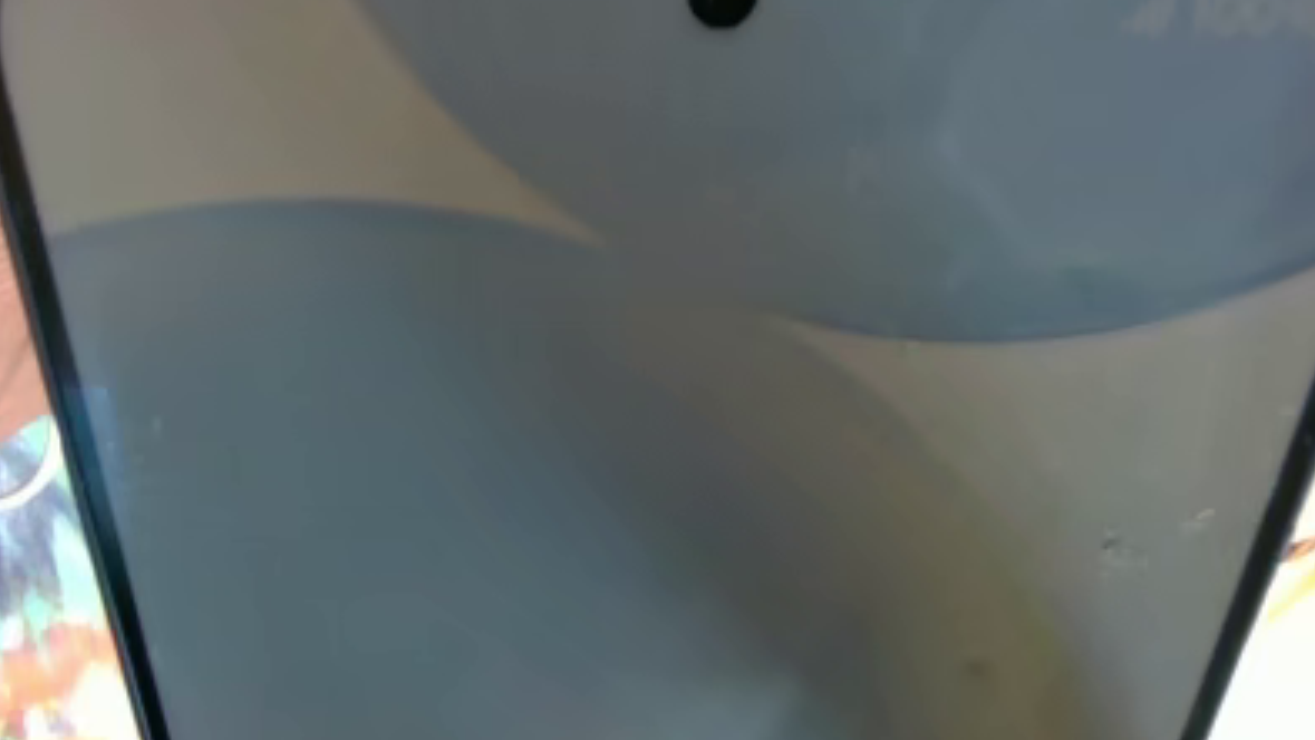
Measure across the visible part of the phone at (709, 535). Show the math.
Real span ~ 7.5 cm
Edge pixels: (95, 535), (1283, 535)
Span in pixels = 1283 - 95 = 1188 px
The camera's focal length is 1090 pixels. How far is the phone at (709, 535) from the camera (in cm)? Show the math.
Distance = focal length * real span / span in pixels = 1090 * 7.5 / 1188 = 6.9 cm
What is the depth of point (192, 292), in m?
0.062
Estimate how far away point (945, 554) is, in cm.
6.9
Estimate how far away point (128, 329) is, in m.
0.063
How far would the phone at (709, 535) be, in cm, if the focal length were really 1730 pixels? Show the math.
Distance = focal length * real span / span in pixels = 1730 * 7.5 / 1188 = 10.9 cm
